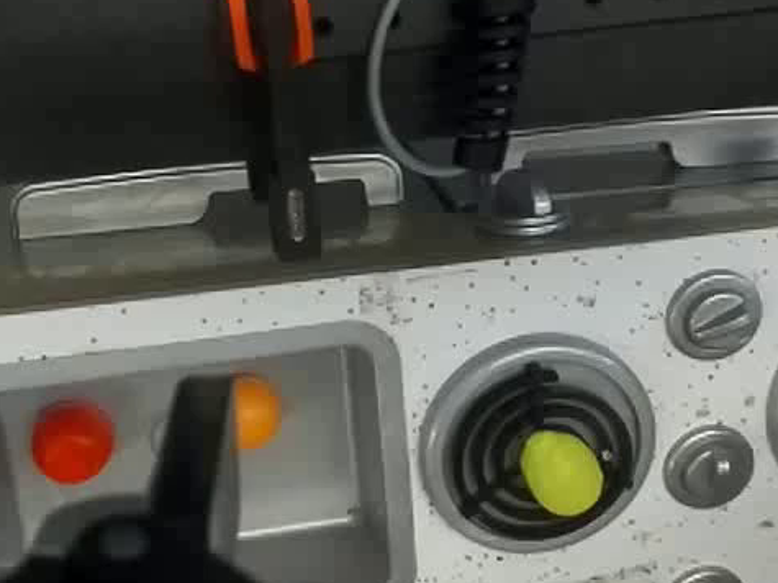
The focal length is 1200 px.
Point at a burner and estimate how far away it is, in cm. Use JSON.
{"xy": [546, 382], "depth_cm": 67.3}
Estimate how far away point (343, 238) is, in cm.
70.1
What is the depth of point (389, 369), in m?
0.666
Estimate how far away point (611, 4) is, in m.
0.439
